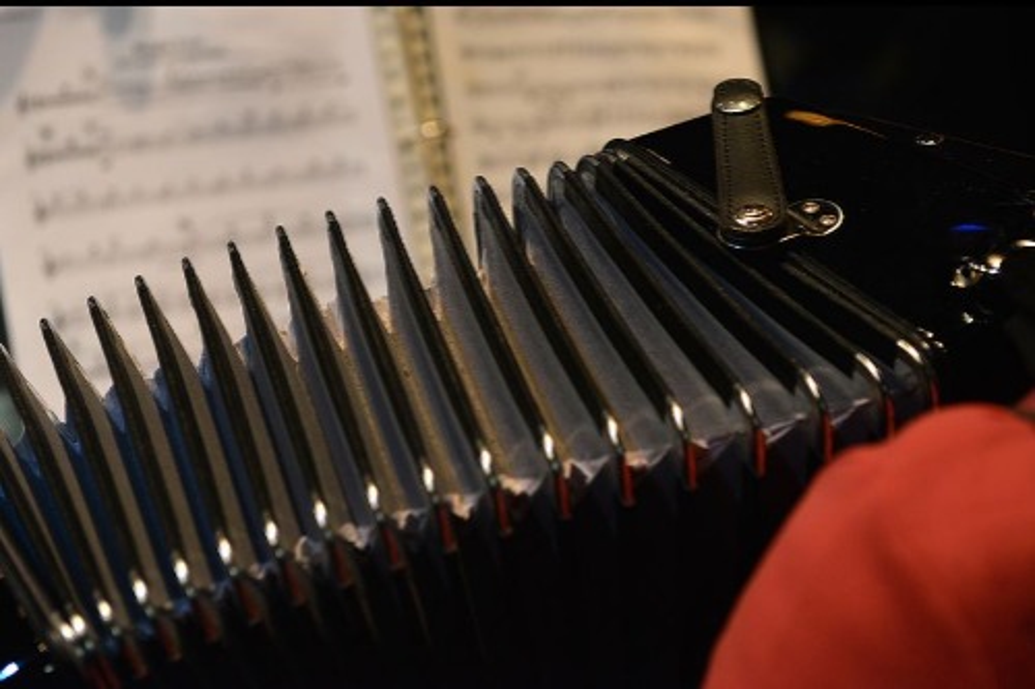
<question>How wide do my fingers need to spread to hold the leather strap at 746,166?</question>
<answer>2 centimeters.</answer>
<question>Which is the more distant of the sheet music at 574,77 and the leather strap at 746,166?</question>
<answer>The sheet music.</answer>
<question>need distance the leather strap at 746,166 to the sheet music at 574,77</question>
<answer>59 centimeters.</answer>
